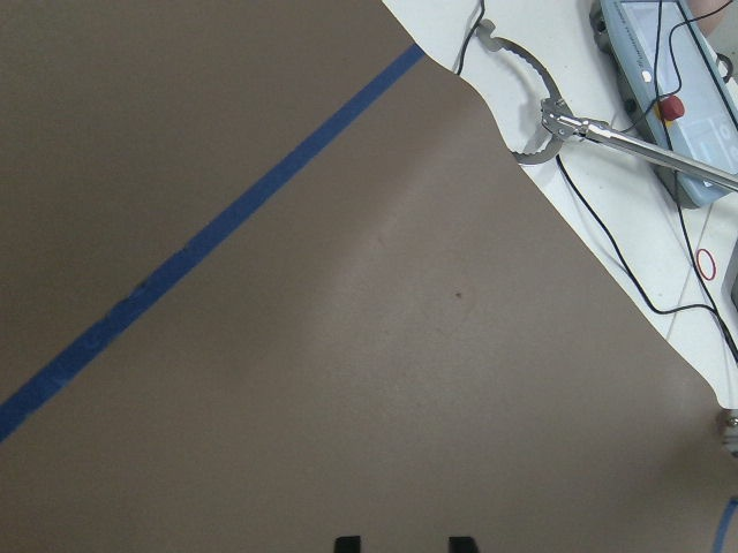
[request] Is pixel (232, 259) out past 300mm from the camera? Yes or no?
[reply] no
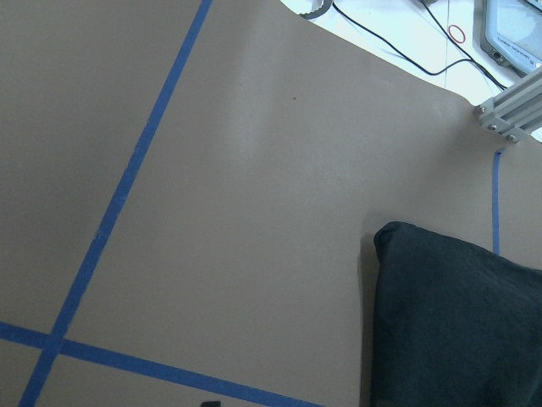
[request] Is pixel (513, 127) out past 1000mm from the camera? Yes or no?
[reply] no
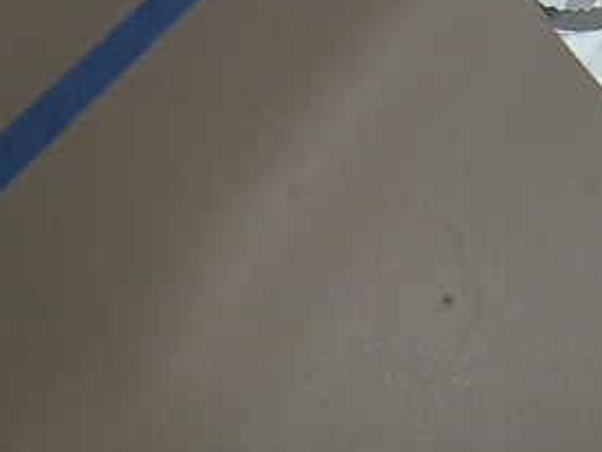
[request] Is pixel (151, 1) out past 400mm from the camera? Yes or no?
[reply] no
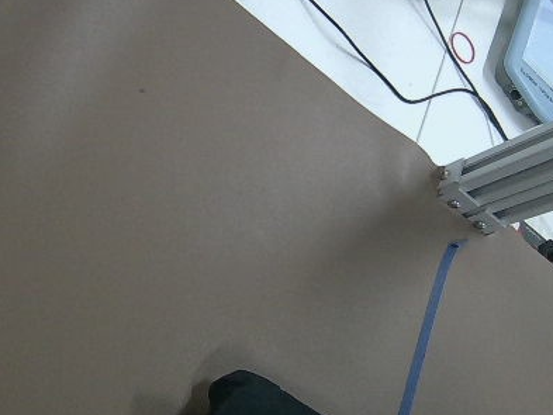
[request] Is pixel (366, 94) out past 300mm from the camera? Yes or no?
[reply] yes
